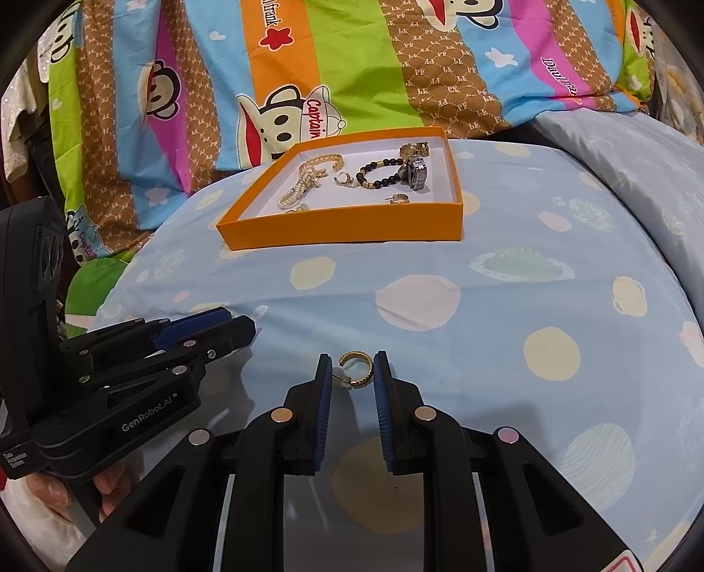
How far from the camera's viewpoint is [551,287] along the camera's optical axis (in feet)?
0.447

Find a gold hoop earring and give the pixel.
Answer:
[355,370]

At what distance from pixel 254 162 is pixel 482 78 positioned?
453 mm

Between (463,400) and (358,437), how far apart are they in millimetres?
52

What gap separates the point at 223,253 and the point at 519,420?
27.1 centimetres

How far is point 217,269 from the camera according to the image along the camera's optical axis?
0.231m

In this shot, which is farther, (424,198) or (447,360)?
(424,198)

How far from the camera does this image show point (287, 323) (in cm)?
16.7

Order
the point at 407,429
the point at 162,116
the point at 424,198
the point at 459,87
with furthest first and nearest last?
the point at 162,116 > the point at 459,87 > the point at 424,198 > the point at 407,429

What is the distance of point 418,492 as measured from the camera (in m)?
0.090

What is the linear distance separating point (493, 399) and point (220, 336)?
0.471 ft

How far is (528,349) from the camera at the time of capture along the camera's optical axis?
0.119 m

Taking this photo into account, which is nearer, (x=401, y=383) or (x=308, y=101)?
(x=401, y=383)

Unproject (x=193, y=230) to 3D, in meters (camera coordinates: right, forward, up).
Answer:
(-0.213, 0.311, 0.087)

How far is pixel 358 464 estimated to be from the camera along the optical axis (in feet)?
0.344

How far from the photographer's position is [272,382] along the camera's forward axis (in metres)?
0.144

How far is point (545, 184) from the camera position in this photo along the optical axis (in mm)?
207

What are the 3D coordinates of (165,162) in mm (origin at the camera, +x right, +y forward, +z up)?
(-455, 483, 324)
